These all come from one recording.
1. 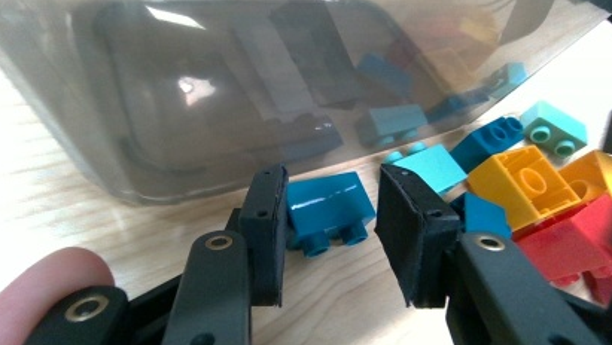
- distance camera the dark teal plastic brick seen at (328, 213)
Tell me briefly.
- 0.116 meters, roughly.
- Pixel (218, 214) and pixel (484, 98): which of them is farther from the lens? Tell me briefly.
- The farther one is pixel (484, 98).
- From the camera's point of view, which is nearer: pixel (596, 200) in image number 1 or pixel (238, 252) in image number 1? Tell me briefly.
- The closer one is pixel (238, 252) in image number 1.
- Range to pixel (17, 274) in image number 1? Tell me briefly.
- Pixel (17, 274) in image number 1 sits about 0.091 meters away.
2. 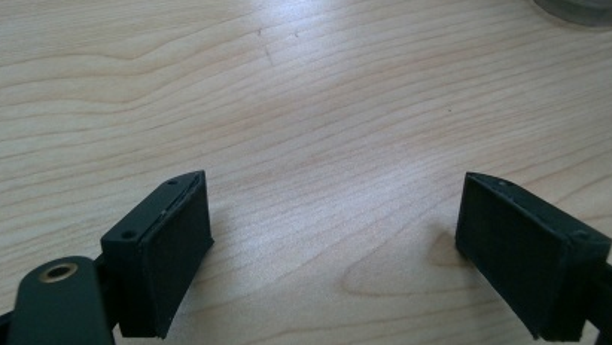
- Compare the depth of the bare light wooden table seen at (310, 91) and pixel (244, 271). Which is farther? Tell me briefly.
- The bare light wooden table seen at (310, 91) is more distant.
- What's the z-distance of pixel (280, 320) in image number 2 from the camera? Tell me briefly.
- Maybe 0.093 meters.
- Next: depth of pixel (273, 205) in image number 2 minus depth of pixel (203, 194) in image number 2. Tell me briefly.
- It's 0.023 meters farther away.
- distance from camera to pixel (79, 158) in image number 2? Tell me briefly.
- Pixel (79, 158) in image number 2 sits about 0.117 meters away.
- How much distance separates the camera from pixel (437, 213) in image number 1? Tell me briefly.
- That's 0.070 meters.
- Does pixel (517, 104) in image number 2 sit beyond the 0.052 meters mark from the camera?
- yes
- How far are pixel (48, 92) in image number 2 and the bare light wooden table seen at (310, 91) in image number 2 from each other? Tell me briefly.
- About 0.107 meters apart.
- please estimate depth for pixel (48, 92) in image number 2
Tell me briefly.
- Looks like 0.131 meters.
